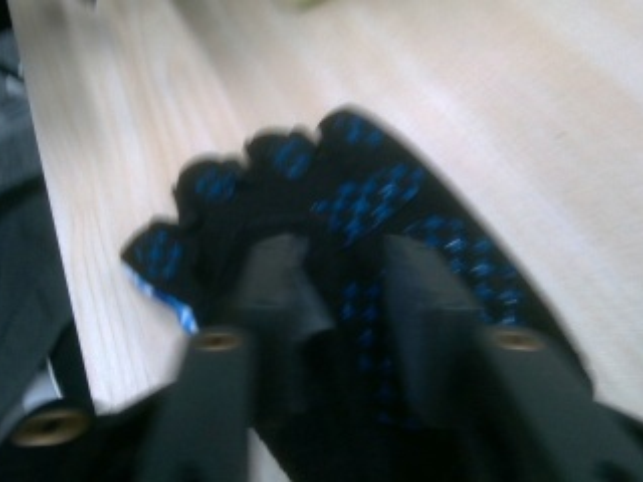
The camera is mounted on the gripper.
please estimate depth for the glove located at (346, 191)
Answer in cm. 13.1 cm
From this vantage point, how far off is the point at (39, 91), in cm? 19.3 cm
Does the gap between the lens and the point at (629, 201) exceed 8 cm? Yes
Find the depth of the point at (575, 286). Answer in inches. 4.7 in
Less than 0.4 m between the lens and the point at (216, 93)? Yes
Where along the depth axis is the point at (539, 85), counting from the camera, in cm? 15.1 cm
